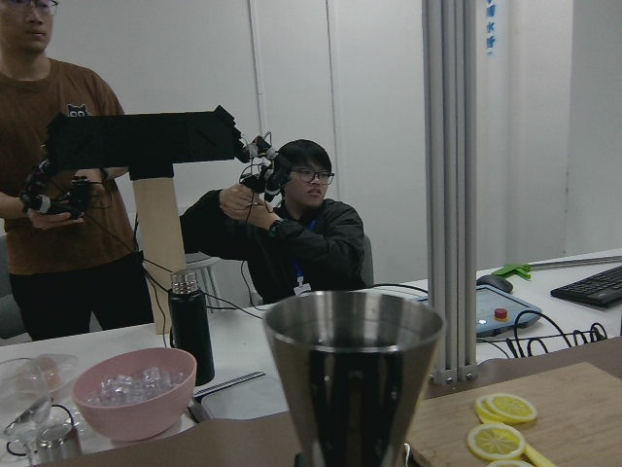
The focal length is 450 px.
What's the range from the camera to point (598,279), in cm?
127.9

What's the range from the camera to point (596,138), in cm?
233.0

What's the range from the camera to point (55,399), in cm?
83.9

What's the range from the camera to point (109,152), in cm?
104.7

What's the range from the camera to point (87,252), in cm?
145.9

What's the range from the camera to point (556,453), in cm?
47.8

